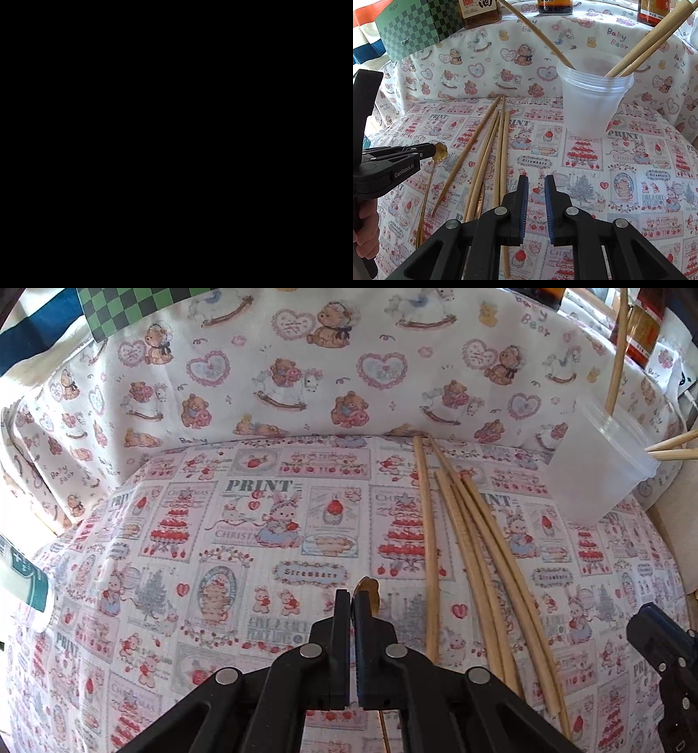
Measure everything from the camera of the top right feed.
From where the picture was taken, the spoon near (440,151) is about 8.6 in away.
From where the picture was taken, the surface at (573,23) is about 6.9 in away.
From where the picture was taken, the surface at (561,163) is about 7.8 in away.
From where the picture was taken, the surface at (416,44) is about 8.2 in away.
